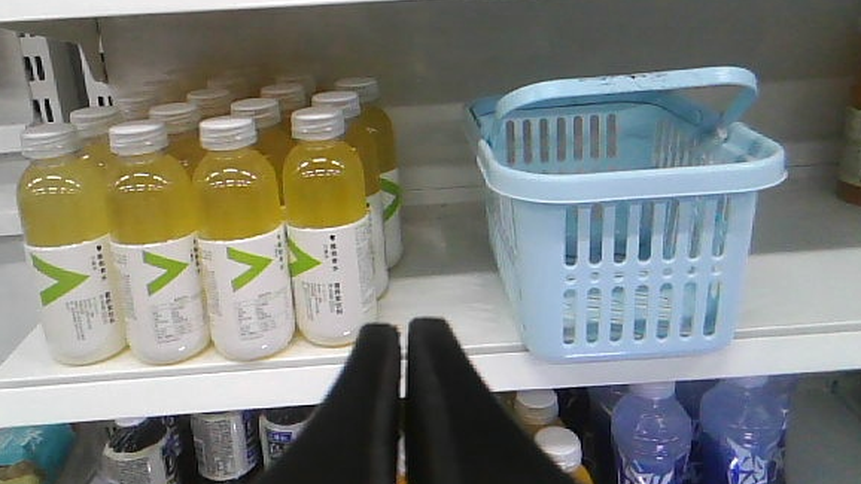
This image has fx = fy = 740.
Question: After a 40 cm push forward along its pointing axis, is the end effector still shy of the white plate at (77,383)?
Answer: not visible

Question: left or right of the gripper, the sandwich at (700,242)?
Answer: not found

